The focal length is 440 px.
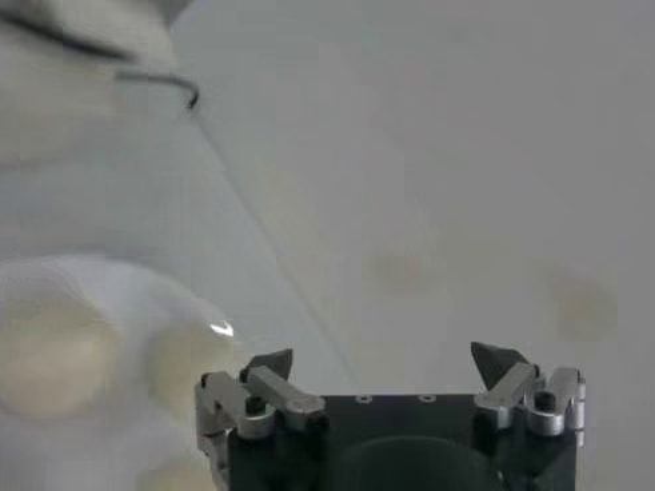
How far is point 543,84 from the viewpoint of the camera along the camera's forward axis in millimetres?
488

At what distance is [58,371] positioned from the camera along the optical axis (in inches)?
12.87

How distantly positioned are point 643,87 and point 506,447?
0.479 meters

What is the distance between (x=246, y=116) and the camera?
0.657 metres

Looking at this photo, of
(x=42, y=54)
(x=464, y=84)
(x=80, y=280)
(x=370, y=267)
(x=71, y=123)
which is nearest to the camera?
(x=42, y=54)

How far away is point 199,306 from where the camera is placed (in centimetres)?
45.0

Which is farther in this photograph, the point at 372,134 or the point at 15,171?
the point at 372,134

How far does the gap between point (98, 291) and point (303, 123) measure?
355mm

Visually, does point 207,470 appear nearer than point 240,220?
Yes

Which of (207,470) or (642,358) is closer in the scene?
(207,470)

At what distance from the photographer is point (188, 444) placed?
375 millimetres

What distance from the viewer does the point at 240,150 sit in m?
0.667

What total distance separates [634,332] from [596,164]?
0.645 ft

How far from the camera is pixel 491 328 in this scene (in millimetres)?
542

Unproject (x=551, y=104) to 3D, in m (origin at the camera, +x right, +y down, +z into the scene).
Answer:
(0.257, -0.161, 0.485)

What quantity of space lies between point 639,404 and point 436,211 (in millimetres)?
328

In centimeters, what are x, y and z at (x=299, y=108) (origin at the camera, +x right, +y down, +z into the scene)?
(-3.8, -19.0, 62.2)

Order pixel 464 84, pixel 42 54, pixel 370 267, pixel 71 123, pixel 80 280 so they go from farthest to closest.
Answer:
1. pixel 370 267
2. pixel 464 84
3. pixel 71 123
4. pixel 80 280
5. pixel 42 54

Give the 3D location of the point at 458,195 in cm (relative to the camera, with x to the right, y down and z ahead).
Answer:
(16.4, -6.3, 54.2)

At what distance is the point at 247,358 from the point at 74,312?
183 millimetres

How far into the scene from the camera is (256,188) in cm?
66.3

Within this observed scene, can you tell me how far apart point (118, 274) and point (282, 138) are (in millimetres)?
322

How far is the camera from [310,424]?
0.148m
